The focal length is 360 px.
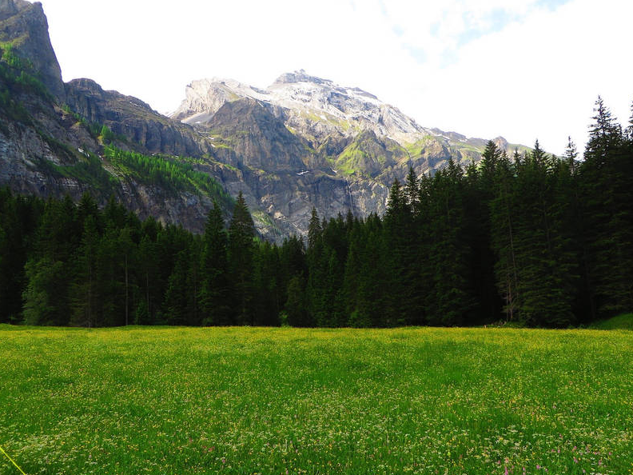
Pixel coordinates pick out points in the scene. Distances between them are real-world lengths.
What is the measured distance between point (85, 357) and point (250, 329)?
84.6 ft

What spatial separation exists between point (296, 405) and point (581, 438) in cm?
889

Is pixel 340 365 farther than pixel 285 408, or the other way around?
pixel 340 365

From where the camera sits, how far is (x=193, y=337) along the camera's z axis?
128 feet

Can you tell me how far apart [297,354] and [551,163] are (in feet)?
181

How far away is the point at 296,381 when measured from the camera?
1797cm

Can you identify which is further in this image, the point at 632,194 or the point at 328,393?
the point at 632,194

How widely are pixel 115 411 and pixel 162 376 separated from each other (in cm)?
620

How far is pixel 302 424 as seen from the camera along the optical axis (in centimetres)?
1174

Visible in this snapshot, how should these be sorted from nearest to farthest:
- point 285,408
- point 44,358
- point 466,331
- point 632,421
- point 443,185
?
1. point 632,421
2. point 285,408
3. point 44,358
4. point 466,331
5. point 443,185

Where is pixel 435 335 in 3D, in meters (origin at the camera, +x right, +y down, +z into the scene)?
(11.20, 9.25, 34.18)

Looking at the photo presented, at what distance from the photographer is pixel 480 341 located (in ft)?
93.1

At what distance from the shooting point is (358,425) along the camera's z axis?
11446 millimetres

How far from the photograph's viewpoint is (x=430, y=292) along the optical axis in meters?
55.9

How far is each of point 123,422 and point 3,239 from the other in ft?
289

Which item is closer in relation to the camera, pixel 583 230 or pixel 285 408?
pixel 285 408

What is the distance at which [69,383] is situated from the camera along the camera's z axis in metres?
18.4

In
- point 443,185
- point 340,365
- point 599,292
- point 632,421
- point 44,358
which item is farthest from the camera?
point 443,185

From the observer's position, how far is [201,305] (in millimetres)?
68666

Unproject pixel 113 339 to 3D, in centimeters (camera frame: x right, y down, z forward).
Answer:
(-2166, 1092, 3879)

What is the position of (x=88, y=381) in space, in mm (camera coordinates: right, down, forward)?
(-11609, 7350, 18461)

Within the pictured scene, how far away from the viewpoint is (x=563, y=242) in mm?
46621

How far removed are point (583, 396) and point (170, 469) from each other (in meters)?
13.9
